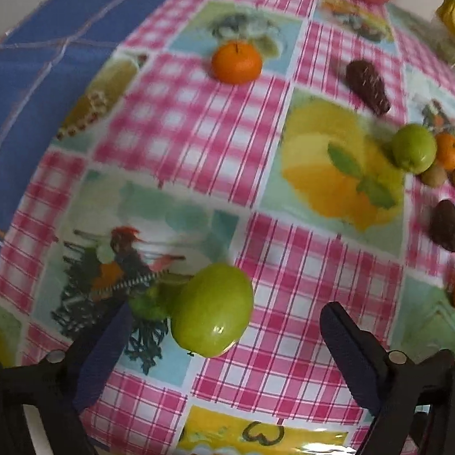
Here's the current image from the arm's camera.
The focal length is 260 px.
If I exchange the positions of the green fruit seen at (211,311) and the green apple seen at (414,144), which way does the green apple travel in this photo, right or left?
left

If a gradient fades the image to black at its bottom edge, which of the green apple or the tangerine seen at (237,62) would be dimmed more?
the green apple

Suppose the frame gets spun around a half turn. Would the tangerine seen at (237,62) then be to the left or right of the green apple?
right

